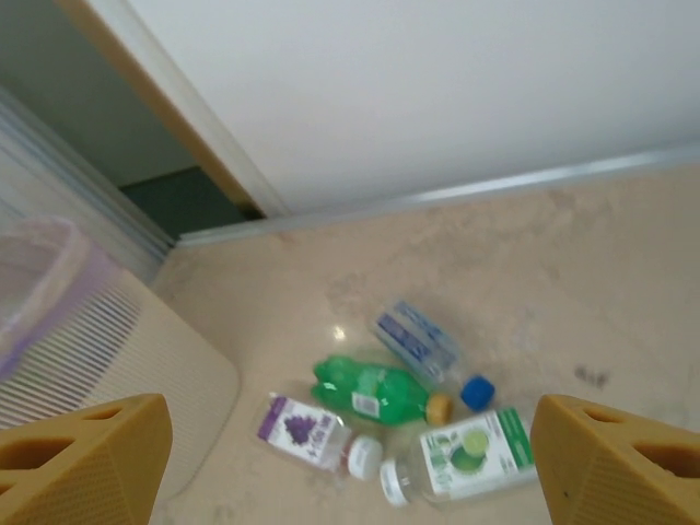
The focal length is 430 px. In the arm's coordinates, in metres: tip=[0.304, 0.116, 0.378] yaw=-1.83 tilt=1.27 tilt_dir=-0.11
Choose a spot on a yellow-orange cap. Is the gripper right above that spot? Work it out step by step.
Yellow-orange cap: pixel (439, 412)
Going straight down, the gripper lands: below the picture
Gap right in the picture ≈ -0.058 m
Gap up in the picture ≈ 0.141 m
Picture right, in the arm's axes = (cos(yaw), sin(yaw)) = (cos(-1.83), sin(-1.83)) = (-0.256, -0.967)
Picture up, in the arm's axes = (-sin(yaw), cos(yaw)) = (0.967, -0.256)
Move = gap right × picture right + gap up × picture up = -0.058 × (-0.256, -0.967) + 0.141 × (0.967, -0.256) = (0.151, 0.020) m
Target = tip + move = (0.304, 0.116) + (0.151, 0.020) = (0.455, 0.136) m
Distance to move = √(0.151² + 0.020²) = 0.152 m
Lined up (within 0.02 m)? 0.152 ≥ 0.02, so no
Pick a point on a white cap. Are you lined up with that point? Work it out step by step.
White cap: pixel (365, 451)
Going straight down, the gripper lands: below the picture
Gap right in the picture ≈ -0.138 m
Gap up in the picture ≈ 0.119 m
Picture right, in the arm's axes = (cos(yaw), sin(yaw)) = (cos(-1.83), sin(-1.83)) = (-0.256, -0.967)
Picture up, in the arm's axes = (-sin(yaw), cos(yaw)) = (0.967, -0.256)
Move = gap right × picture right + gap up × picture up = -0.138 × (-0.256, -0.967) + 0.119 × (0.967, -0.256) = (0.150, 0.103) m
Target = tip + move = (0.304, 0.116) + (0.150, 0.103) = (0.454, 0.219) m
Distance to move = √(0.150² + 0.103²) = 0.182 m
Lined up (within 0.02 m)? 0.182 ≥ 0.02, so no
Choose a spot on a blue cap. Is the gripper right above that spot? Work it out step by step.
Blue cap: pixel (477, 393)
Going straight down, the gripper lands: below the picture
Gap right in the picture ≈ -0.019 m
Gap up in the picture ≈ 0.153 m
Picture right, in the arm's axes = (cos(yaw), sin(yaw)) = (cos(-1.83), sin(-1.83)) = (-0.256, -0.967)
Picture up, in the arm's axes = (-sin(yaw), cos(yaw)) = (0.967, -0.256)
Move = gap right × picture right + gap up × picture up = -0.019 × (-0.256, -0.967) + 0.153 × (0.967, -0.256) = (0.153, -0.021) m
Target = tip + move = (0.304, 0.116) + (0.153, -0.021) = (0.457, 0.095) m
Distance to move = √(0.153² + (-0.021)²) = 0.154 m
Lined up (within 0.02 m)? 0.154 ≥ 0.02, so no
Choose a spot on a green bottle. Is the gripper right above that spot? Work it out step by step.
Green bottle: pixel (380, 393)
Going straight down, the gripper lands: below the picture
Gap right in the picture ≈ -0.112 m
Gap up in the picture ≈ 0.166 m
Picture right, in the arm's axes = (cos(yaw), sin(yaw)) = (cos(-1.83), sin(-1.83)) = (-0.256, -0.967)
Picture up, in the arm's axes = (-sin(yaw), cos(yaw)) = (0.967, -0.256)
Move = gap right × picture right + gap up × picture up = -0.112 × (-0.256, -0.967) + 0.166 × (0.967, -0.256) = (0.189, 0.066) m
Target = tip + move = (0.304, 0.116) + (0.189, 0.066) = (0.493, 0.182) m
Distance to move = √(0.189² + 0.066²) = 0.200 m
Lined up (within 0.02 m)? 0.200 ≥ 0.02, so no
